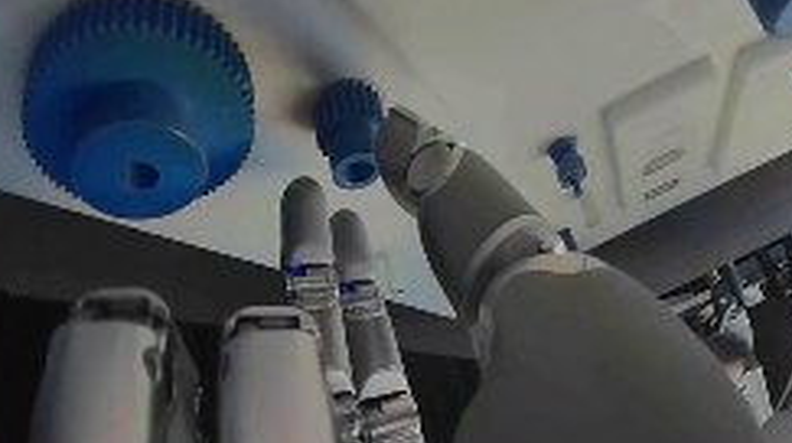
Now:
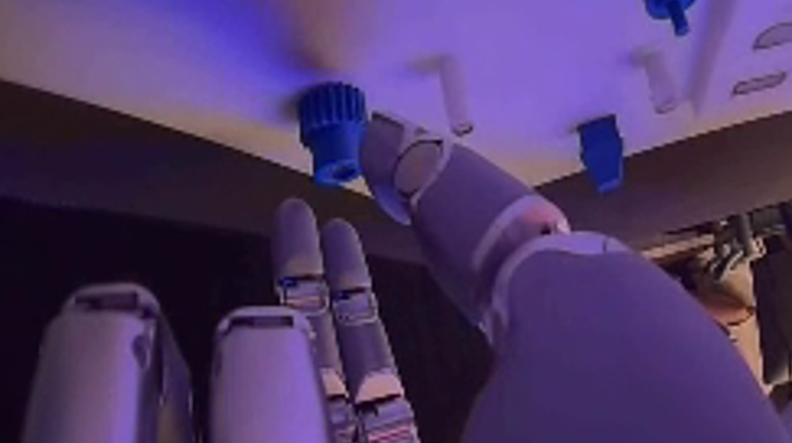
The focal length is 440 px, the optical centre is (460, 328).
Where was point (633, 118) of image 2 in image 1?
[584, 227]
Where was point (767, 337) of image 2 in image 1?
[769, 375]
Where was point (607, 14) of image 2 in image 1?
[545, 180]
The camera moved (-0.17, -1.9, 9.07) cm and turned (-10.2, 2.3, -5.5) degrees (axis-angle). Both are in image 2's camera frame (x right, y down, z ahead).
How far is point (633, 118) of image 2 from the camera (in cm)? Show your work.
In image 1: (584, 227)
Lens distortion: too large to triangulate
Depth by eye ≈ 19.3 cm
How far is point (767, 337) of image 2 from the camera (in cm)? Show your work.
In image 1: (769, 375)
Lens distortion: too large to triangulate
Depth by eye ≈ 115.7 cm
